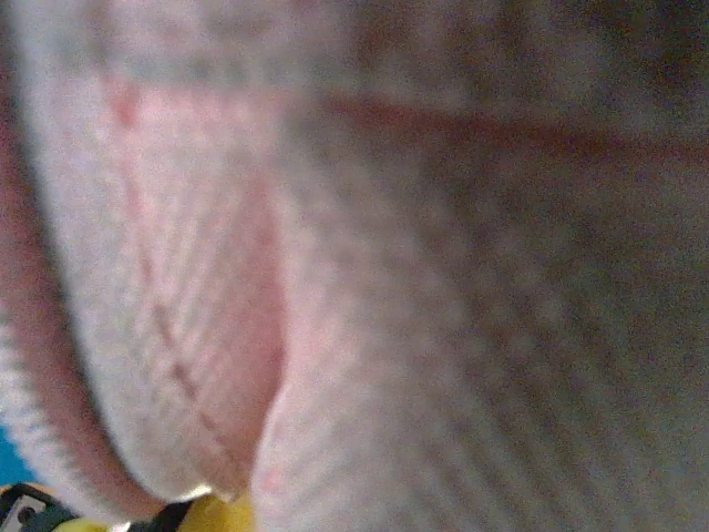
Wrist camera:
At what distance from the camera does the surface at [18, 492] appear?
About 15.9 cm

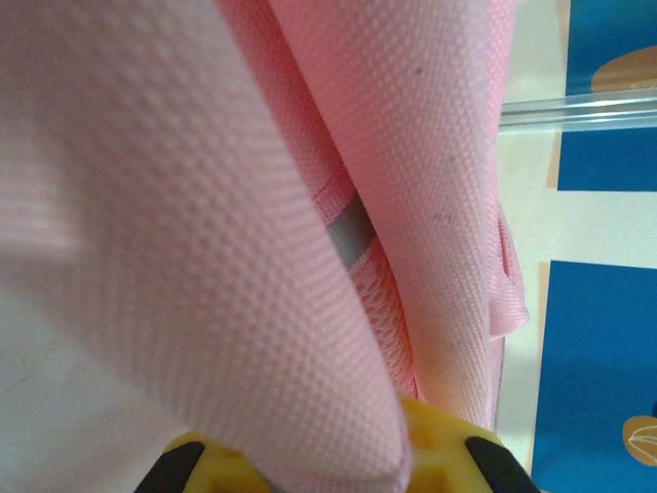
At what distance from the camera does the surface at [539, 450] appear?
About 58.2 cm

